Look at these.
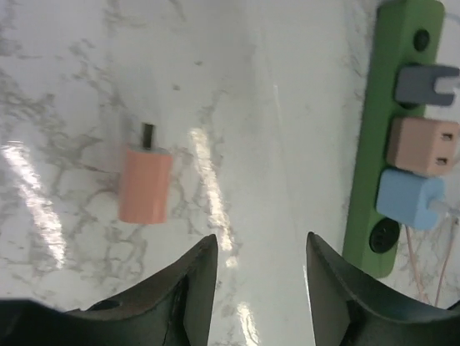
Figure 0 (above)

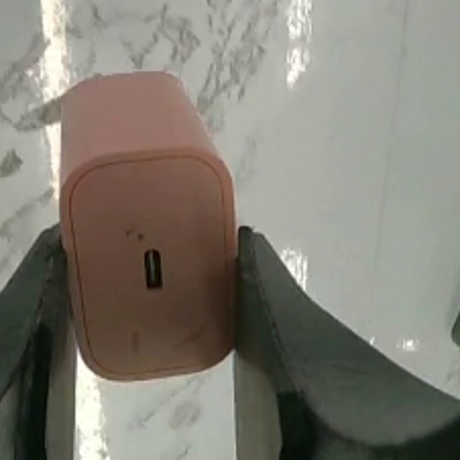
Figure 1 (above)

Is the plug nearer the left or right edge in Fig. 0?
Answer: Right.
